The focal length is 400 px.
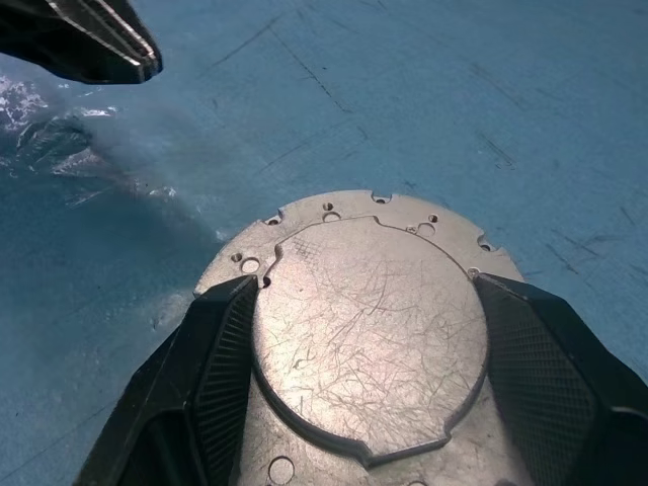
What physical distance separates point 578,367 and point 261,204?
0.384 feet

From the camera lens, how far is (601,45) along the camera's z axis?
217mm

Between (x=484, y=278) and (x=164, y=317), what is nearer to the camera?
(x=484, y=278)

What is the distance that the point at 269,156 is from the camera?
16.9 cm

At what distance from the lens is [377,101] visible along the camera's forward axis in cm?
18.8

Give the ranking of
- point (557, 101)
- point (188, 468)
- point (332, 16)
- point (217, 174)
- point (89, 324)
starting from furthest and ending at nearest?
point (332, 16)
point (557, 101)
point (217, 174)
point (89, 324)
point (188, 468)

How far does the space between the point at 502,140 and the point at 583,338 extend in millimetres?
129

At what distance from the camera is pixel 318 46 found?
0.211 meters

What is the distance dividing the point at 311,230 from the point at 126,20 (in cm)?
7.0

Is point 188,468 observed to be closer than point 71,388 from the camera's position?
Yes

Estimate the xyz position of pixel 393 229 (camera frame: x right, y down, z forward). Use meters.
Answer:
(0.020, -0.004, 0.109)

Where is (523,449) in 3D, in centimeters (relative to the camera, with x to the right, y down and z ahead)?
(4.0, 4.0, 7.7)

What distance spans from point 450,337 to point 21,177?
17.2 cm

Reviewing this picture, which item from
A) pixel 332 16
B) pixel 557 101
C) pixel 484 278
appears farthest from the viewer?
pixel 332 16

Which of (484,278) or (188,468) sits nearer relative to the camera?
(188,468)

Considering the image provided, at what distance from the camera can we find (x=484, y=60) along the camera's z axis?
0.679 ft

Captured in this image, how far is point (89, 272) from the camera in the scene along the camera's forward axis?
0.137 m

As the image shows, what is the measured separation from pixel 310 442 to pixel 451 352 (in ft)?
0.117

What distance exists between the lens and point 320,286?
98mm

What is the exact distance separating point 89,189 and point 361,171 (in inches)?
4.32

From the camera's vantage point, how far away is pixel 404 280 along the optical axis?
0.099 metres

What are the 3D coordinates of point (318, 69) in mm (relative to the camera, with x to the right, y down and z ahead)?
(-1, -88, 200)

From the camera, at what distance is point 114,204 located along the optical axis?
15.4 centimetres
